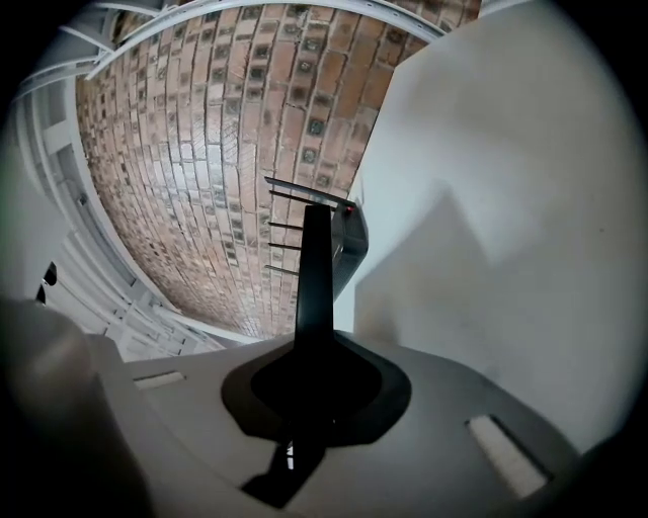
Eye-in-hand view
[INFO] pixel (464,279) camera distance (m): 0.084
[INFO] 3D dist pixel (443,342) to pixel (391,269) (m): 0.103
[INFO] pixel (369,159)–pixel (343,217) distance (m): 0.176
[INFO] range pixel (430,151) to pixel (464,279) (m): 0.141
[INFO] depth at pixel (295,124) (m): 0.333
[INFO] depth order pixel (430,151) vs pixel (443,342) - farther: pixel (430,151)
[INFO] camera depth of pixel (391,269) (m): 0.177
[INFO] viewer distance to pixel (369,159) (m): 0.330
